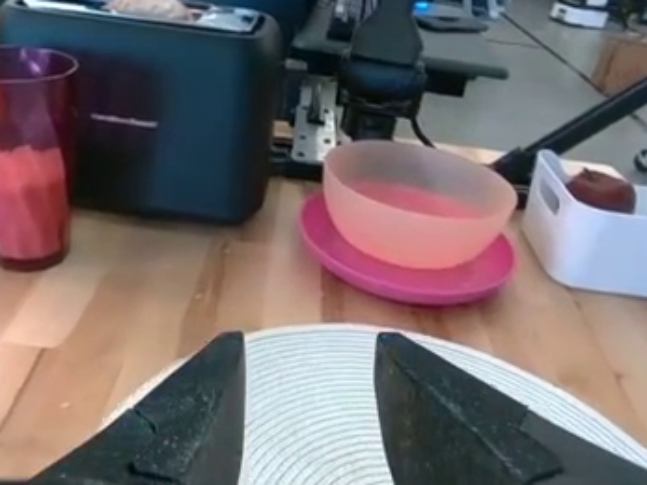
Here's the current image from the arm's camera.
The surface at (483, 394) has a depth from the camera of 8 cm.
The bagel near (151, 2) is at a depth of 49 cm.
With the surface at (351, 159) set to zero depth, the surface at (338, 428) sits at -21 cm.
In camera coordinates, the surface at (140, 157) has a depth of 51 cm.
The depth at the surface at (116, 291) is 45 cm.
